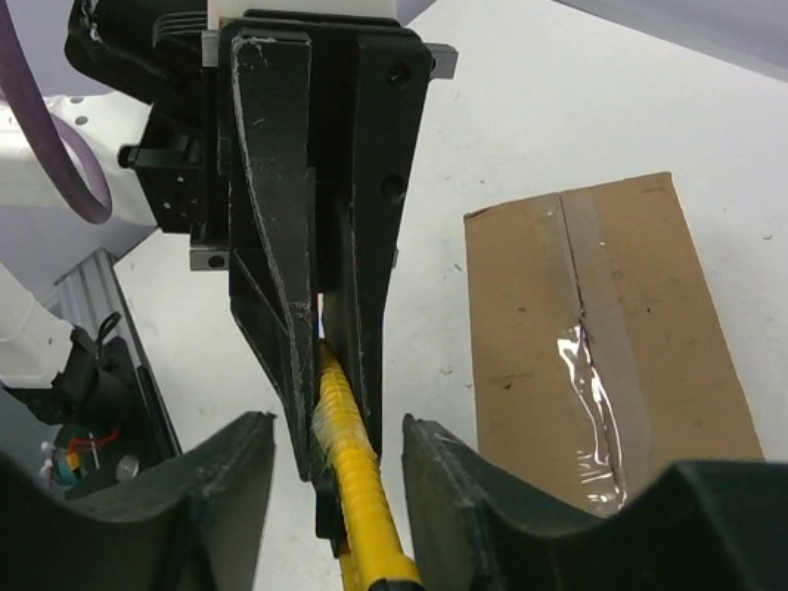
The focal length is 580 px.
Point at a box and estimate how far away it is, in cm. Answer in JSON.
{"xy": [608, 383], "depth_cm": 36.3}
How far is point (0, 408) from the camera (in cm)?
76.8
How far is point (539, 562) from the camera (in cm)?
5.6
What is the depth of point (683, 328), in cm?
36.2
